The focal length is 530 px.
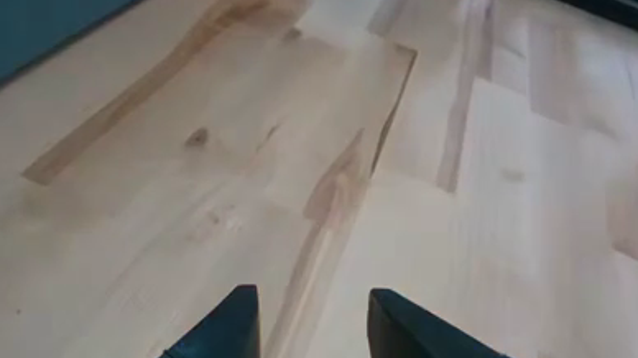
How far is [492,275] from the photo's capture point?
24.6 centimetres

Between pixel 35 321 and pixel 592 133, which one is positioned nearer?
pixel 35 321

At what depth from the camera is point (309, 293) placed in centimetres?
20.4

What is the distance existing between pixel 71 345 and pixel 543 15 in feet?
1.81

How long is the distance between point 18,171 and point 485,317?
19.9 cm

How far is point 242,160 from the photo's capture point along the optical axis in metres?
0.25

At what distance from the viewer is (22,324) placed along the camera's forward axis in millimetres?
157

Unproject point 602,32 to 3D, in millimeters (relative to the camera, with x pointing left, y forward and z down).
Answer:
(-287, 582, -149)

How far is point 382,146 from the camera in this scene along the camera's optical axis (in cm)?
29.7

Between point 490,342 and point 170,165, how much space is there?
6.05 inches

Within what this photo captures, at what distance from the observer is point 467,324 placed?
0.716ft

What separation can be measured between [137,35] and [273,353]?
0.21 m

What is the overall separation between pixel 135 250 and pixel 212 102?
0.11 meters

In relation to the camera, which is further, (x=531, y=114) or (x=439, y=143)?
(x=531, y=114)

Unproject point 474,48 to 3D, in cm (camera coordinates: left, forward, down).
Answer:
(-12.2, 44.5, -10.3)

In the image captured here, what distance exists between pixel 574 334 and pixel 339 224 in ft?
0.36

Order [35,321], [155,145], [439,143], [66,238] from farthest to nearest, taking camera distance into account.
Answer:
[439,143] → [155,145] → [66,238] → [35,321]

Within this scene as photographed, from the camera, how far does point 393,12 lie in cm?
45.4

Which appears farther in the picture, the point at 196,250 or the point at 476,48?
the point at 476,48

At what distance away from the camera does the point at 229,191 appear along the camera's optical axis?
23.3 centimetres

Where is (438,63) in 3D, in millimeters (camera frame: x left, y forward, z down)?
(-85, 403, -83)

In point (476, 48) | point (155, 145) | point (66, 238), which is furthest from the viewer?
point (476, 48)

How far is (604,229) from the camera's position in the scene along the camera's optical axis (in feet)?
0.99
